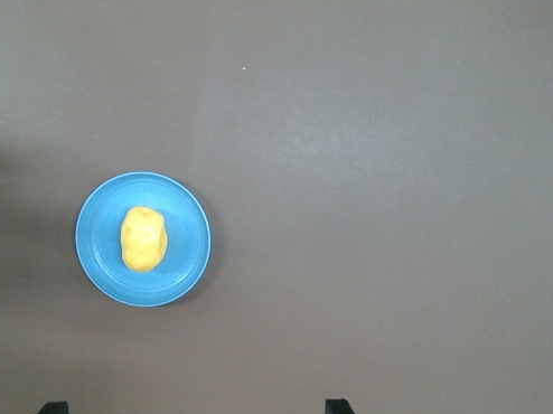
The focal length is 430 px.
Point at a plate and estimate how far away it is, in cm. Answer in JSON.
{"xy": [158, 287], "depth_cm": 65.7}
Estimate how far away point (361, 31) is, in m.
0.597
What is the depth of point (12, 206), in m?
0.659
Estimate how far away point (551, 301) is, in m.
0.648
